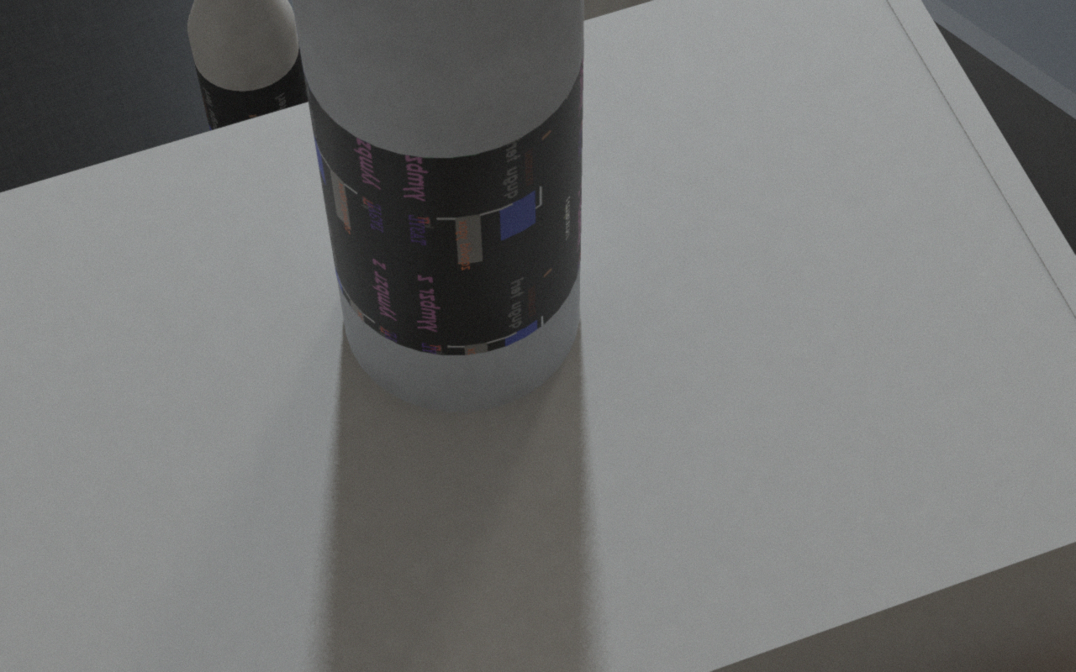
1. Find the distance between the surface at (339, 307) and the camera. A rough figure will do.
Somewhere near 81 cm.
2. Work out how far the surface at (833, 50) is from the camera's viewpoint. A rough figure will do.
Around 87 cm.
3. Guess how far the surface at (1059, 432) is from the lens. A rough figure will do.
I'd say 78 cm.
4. Please report the distance between the lens and the surface at (29, 4). A rough figure will do.
Maybe 140 cm.
5. Distance from the surface at (833, 50) to the surface at (339, 307)? A rough figure will do.
Roughly 23 cm.
6. I'd like to know the distance between the surface at (239, 105) and the surface at (408, 255). A rough figure will do.
Looks like 55 cm.
7. Depth check: which is nearer the camera, the surface at (408, 255) or the surface at (184, 7)?
Pretty sure it's the surface at (408, 255).
8. Estimate depth: the surface at (239, 105). A rough figure will do.
Roughly 122 cm.
